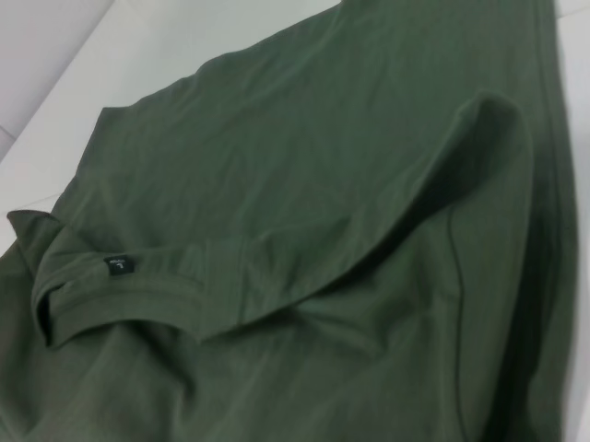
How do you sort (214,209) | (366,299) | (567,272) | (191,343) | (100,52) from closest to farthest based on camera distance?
(567,272) → (366,299) → (191,343) → (214,209) → (100,52)

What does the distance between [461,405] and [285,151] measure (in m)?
0.248

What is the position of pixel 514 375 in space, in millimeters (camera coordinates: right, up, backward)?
(88, -62, -231)

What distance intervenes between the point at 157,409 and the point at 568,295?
0.728 feet

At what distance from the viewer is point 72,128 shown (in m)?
0.793

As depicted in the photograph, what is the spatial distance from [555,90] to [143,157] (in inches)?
15.61

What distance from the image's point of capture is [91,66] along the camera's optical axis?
3.086 ft

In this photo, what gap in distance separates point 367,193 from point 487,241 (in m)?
0.092

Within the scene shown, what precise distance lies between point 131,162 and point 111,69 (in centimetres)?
35.3

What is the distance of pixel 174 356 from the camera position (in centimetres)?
34.1

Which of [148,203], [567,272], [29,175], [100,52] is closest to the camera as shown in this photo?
[567,272]

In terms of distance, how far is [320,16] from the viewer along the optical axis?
0.535 meters

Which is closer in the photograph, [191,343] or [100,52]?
[191,343]

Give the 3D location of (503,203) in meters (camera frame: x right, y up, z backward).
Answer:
(0.100, 0.010, -0.277)

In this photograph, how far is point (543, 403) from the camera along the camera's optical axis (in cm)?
21.9

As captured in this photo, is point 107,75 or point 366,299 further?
point 107,75

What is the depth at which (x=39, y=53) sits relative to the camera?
3.355ft

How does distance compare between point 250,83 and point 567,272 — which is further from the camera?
point 250,83

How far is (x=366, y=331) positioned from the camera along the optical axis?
0.276m

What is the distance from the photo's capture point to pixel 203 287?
1.220 feet

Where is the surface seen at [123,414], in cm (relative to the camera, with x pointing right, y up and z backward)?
(-10.1, -11.0, -32.4)

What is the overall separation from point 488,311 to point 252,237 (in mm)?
178

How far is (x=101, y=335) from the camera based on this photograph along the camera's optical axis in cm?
40.8
